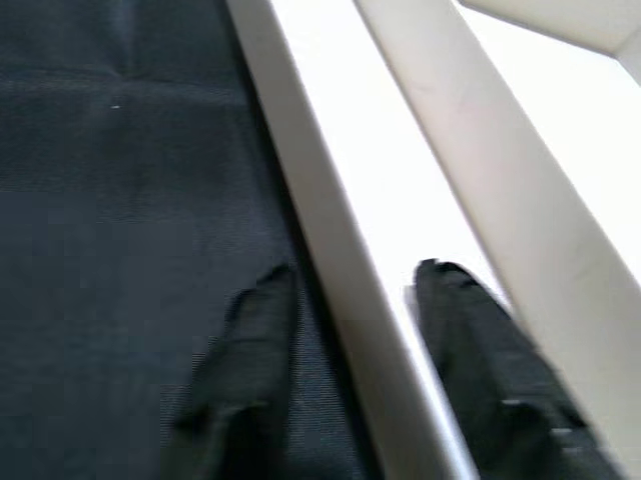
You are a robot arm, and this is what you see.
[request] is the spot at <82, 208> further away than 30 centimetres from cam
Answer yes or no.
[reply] No.
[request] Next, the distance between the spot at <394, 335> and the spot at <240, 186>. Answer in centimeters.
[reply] 7.2
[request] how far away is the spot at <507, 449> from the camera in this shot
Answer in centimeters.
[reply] 6.2
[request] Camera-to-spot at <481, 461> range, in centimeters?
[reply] 6.8
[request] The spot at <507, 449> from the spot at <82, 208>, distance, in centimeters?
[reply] 11.2
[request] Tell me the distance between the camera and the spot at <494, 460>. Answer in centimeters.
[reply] 6.4
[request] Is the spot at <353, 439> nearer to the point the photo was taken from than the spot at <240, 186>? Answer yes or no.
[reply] Yes.
